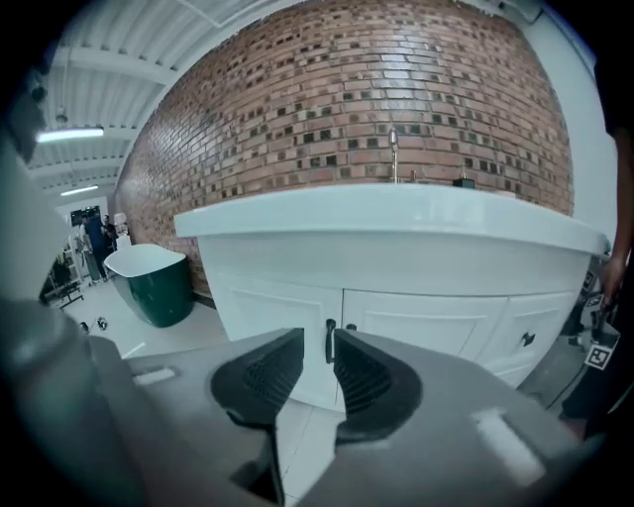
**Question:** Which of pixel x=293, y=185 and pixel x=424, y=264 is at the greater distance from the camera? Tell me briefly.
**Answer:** That's pixel x=293, y=185.

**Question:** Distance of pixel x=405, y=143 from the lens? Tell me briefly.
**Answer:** Close to 47.6 centimeters.

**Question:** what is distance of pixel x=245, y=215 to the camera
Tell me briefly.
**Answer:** 18.6 centimeters from the camera.

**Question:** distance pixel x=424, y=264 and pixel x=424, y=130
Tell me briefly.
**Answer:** About 65.4 centimeters, straight-line.

